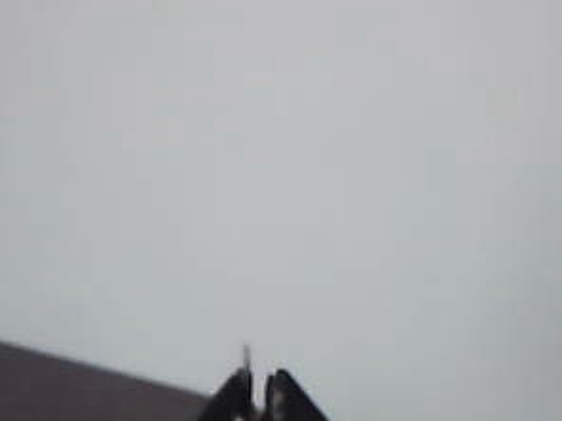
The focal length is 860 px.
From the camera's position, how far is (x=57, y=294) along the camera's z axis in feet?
2.505

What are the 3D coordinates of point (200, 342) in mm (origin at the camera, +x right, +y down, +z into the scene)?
(-75, 122, 799)

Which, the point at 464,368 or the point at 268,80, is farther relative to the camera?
the point at 464,368

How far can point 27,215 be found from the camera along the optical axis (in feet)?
2.426

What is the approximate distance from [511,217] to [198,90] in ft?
1.041

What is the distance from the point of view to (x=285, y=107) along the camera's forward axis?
751 mm

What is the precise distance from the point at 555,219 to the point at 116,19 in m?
0.443

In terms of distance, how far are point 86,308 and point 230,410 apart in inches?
26.92

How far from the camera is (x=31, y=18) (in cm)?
69.6

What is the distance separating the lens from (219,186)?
75.9cm

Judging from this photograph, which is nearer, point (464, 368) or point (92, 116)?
point (92, 116)

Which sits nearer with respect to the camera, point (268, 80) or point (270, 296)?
point (268, 80)

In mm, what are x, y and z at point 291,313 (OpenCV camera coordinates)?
(10, 96, 805)

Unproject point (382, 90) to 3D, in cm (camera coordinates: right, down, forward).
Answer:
(9.0, -10.7, 76.1)

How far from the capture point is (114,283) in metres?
0.768

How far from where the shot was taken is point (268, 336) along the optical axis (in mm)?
808

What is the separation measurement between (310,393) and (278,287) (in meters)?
0.116

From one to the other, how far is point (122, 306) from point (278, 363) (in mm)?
157

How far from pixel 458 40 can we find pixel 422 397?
346 millimetres

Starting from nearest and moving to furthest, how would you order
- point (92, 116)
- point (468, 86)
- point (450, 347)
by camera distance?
point (92, 116)
point (468, 86)
point (450, 347)

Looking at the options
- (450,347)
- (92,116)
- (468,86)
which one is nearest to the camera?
(92,116)

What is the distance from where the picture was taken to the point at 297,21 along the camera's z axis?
0.732 metres

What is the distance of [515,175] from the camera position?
0.802 metres
